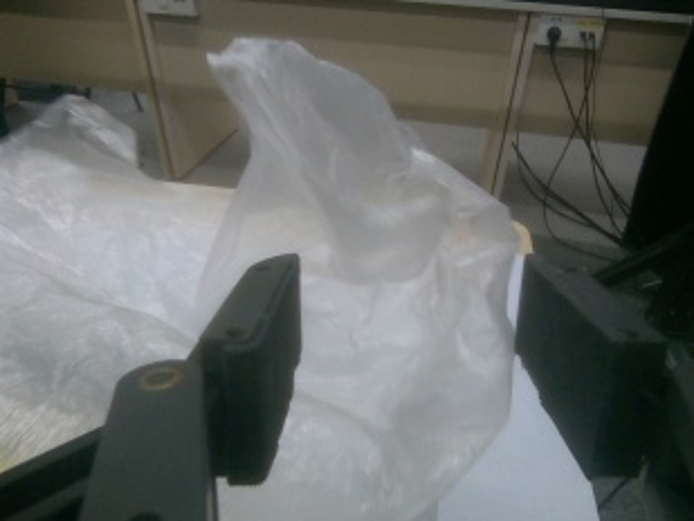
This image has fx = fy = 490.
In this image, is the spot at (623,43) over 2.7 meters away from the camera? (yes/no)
no
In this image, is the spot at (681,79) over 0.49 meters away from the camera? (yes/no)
yes
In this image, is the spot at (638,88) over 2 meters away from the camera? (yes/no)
no
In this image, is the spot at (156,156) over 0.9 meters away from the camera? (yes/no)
yes
